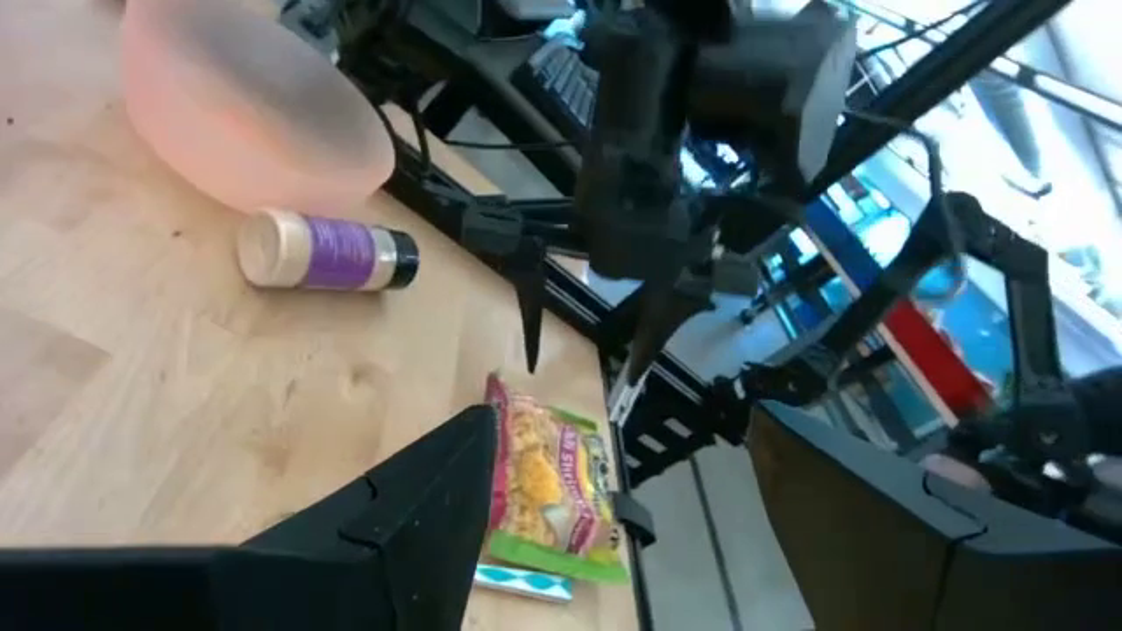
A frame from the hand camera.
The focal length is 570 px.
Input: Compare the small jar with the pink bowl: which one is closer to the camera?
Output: small jar
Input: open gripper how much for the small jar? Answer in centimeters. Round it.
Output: 4
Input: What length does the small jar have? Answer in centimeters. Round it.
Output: 12
